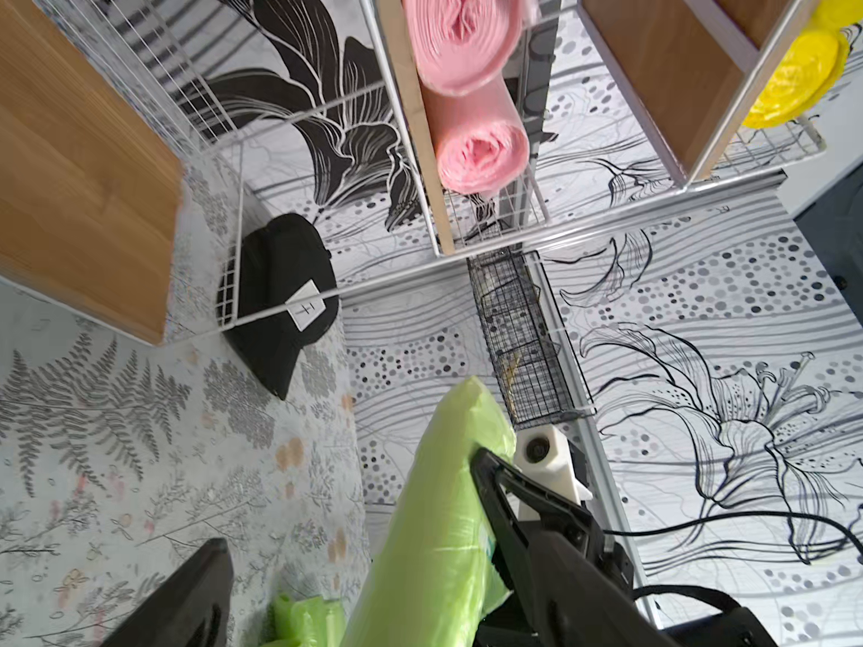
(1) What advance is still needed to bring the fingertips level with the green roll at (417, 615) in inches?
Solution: The along-axis distance from the fingertips to the green roll at (417, 615) works out to 1.1 inches.
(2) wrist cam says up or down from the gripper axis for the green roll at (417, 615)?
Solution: To be aimed dead at the green roll at (417, 615), I should move in my camera view down.
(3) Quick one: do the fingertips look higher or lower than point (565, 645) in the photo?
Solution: In the photo, the fingertips appear higher than point (565, 645).
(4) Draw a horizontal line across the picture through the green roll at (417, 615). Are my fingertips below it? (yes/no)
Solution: No.
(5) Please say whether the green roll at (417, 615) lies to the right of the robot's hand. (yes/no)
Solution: yes
